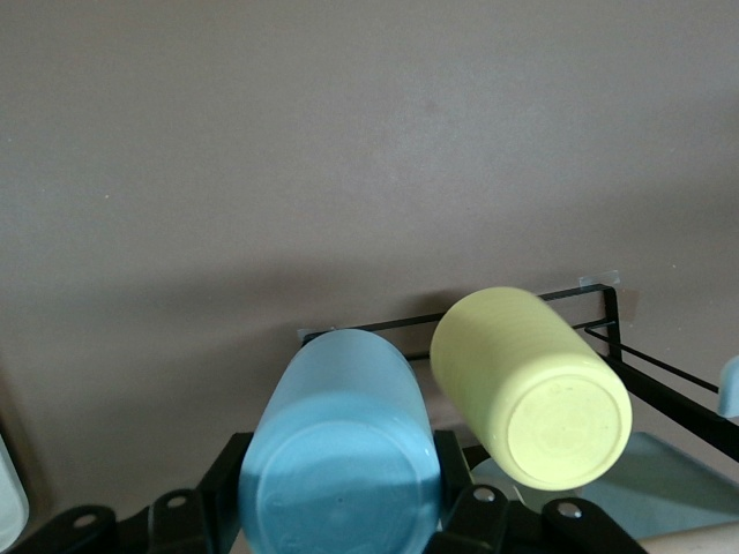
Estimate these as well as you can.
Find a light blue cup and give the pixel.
[342, 439]
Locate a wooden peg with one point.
I can't find the wooden peg in this picture.
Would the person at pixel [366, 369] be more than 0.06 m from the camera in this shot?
I'd need a view that shows the person, and this one doesn't.
